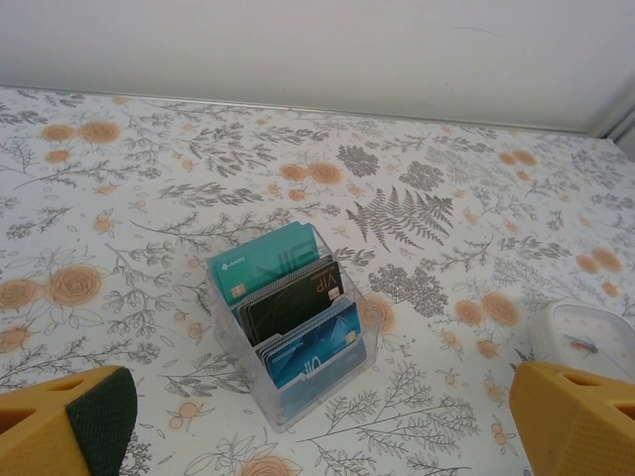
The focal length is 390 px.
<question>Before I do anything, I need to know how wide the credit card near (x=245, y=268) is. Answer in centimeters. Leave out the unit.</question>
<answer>3.6</answer>
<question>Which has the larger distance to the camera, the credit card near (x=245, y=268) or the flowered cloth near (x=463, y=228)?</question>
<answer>flowered cloth</answer>
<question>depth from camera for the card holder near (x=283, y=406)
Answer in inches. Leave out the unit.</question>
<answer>10.8</answer>
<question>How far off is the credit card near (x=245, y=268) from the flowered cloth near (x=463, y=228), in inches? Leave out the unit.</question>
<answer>11.9</answer>
